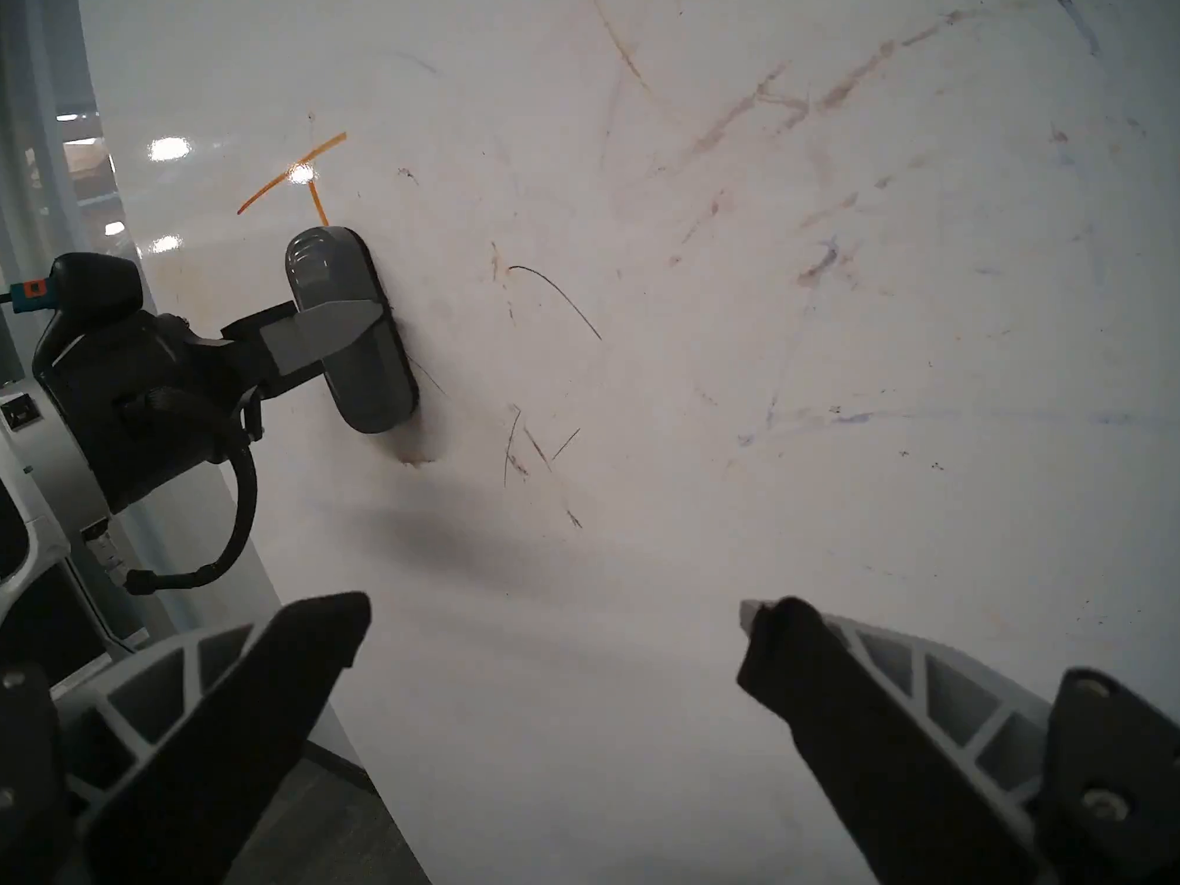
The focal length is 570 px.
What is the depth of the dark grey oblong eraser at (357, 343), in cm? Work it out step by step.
Actual span: about 12.3 cm
Edge pixels: (313, 227), (390, 429)
Span in the image = sqrt((390 - 313)^2 + (429 - 227)^2) = 216 px
Distance = focal length * actual span / span in the image = 570 * 12.3 / 216 = 32.5 cm
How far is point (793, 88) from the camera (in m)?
0.192
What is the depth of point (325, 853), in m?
1.335
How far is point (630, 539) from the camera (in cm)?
31.6
